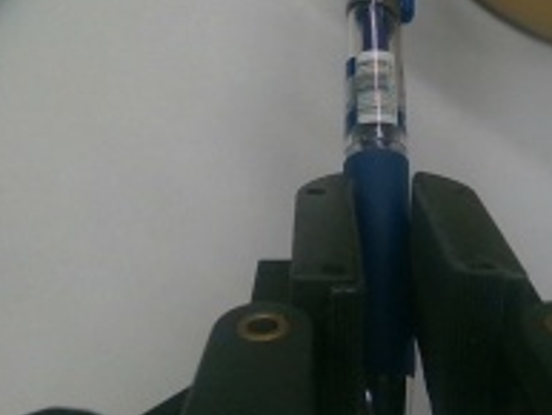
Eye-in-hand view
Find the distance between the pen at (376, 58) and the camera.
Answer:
10.3cm
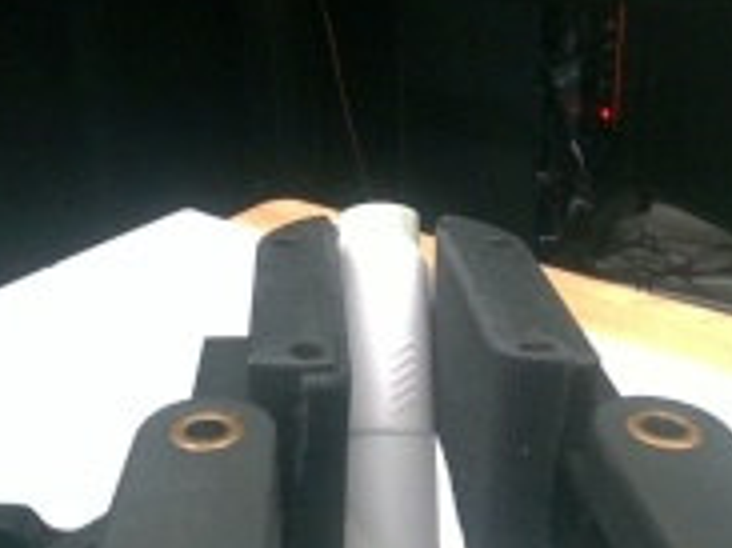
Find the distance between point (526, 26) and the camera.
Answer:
153.7cm
